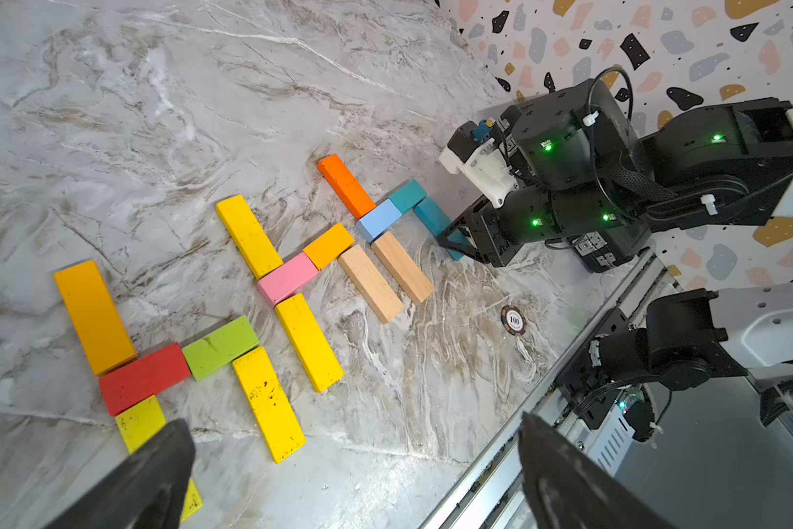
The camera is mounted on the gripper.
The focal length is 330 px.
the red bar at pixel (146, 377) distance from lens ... 0.269 m.
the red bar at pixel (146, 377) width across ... 0.030 m.
